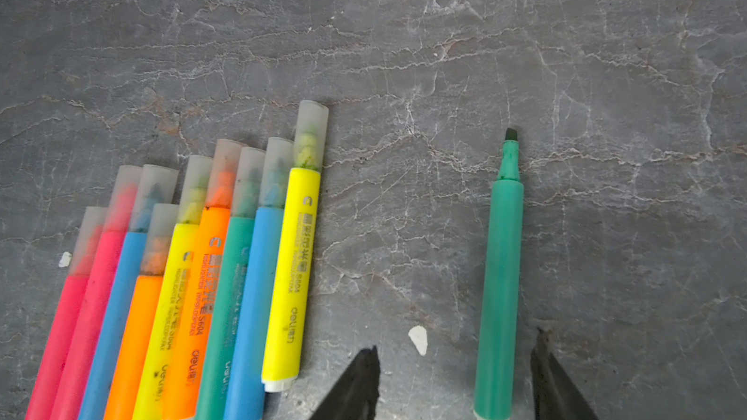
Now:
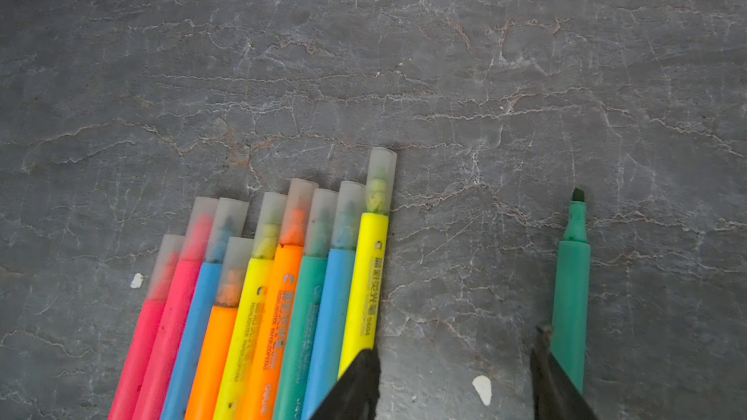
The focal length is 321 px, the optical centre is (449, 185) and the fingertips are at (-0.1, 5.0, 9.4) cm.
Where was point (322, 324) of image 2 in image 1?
[250, 284]
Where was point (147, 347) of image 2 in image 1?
[71, 323]
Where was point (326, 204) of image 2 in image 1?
[255, 163]
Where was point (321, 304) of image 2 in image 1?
[249, 264]
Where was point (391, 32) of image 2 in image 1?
out of view
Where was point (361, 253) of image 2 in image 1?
[289, 209]
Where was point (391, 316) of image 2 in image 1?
[326, 274]
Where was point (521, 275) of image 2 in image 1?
[456, 221]
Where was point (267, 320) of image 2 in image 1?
[193, 285]
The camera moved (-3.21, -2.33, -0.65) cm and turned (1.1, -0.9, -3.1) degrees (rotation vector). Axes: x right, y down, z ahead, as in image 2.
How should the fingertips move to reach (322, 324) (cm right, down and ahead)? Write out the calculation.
Same point in image 1: (250, 284)
Lens distortion: small
With the camera's turn undone = (250, 284) rotated by (-1.1, 0.9, 3.1) degrees = (251, 279)
Disparity in x = 251 - 322 = -71 px
Pixels from centre = 251 - 449 = -198 px
Depth = (focal length * move right - pixels from centre * move ahead) / disparity = (321 * (-3.21) - (-198) * (-0.65)) / (-71) = (-1030.41 - 128.7) / (-71) = -1159.11 / (-71) = 16.3 cm
Right of the camera ~ -6.5 cm
Down from the camera ~ 6.6 cm
Offset = (right, down, depth) - fingertips = (-6.5, 6.6, 16.3) - (-0.1, 5.0, 9.4) = (-6.4, 1.6, 6.9) cm
Between the fingers? no
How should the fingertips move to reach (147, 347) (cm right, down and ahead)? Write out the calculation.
Same point in image 1: (71, 323)
Lens distortion: small
With the camera's turn undone = (71, 323) rotated by (-1.1, 0.9, 3.1) degrees = (73, 307)
Disparity in x = 73 - 147 = -74 px
Pixels from centre = 73 - 449 = -376 px
Depth = (focal length * move right - pixels from centre * move ahead) / disparity = (321 * (-3.21) - (-376) * (-0.65)) / (-74) = (-1030.41 - 244.4) / (-74) = -1274.81 / (-74) = 17.2 cm
Right of the camera ~ -16.3 cm
Down from the camera ~ 8.2 cm
Offset = (right, down, depth) - fingertips = (-16.3, 8.2, 17.2) - (-0.1, 5.0, 9.4) = (-16.2, 3.2, 7.8) cm
Between the fingers? no
